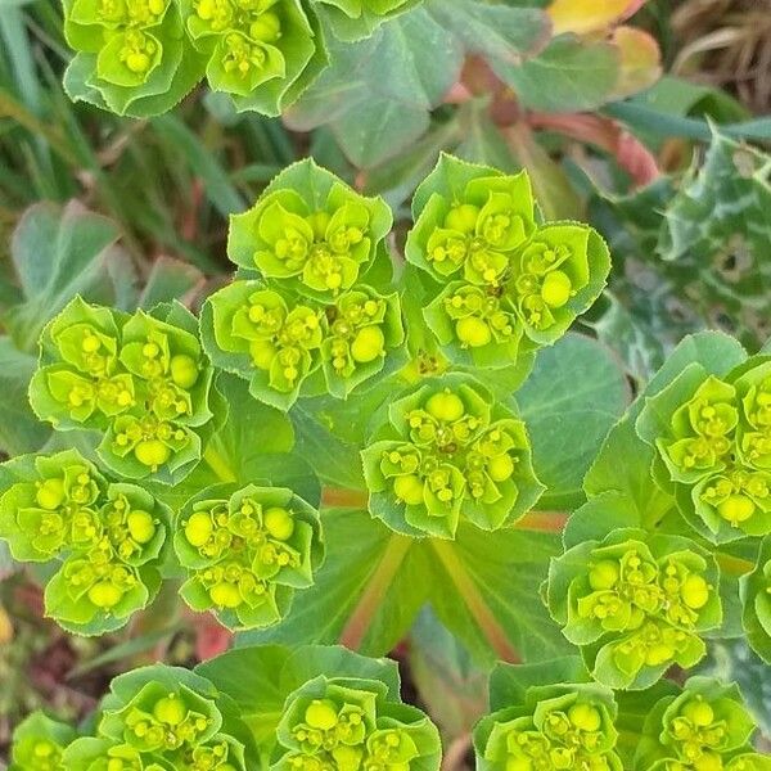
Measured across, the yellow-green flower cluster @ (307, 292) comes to 2.6 cm.
